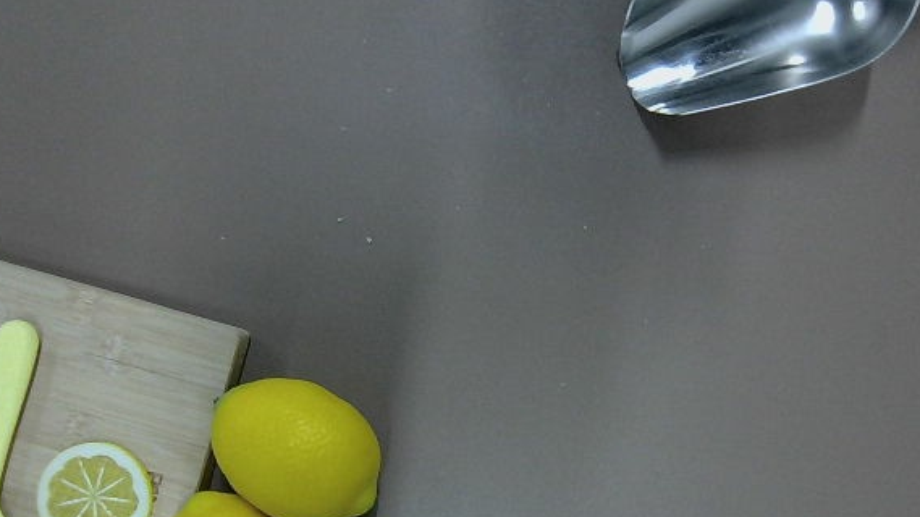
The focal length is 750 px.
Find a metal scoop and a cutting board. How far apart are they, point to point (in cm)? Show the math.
Metal scoop: at (713, 36), depth ~ 39.6 cm
Cutting board: at (131, 375), depth ~ 39.5 cm
Offset in the image plane ~ 35.7 cm
Depth offset = 39.6 - 39.5 = 0.1 cm
Total distance = sqrt(offset in the image plane**2 + depth offset**2) = sqrt(35.7**2 + 0.1**2) = 35.7 cm
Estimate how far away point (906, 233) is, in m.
0.41
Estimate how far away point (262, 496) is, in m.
0.36
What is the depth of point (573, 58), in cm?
41.6
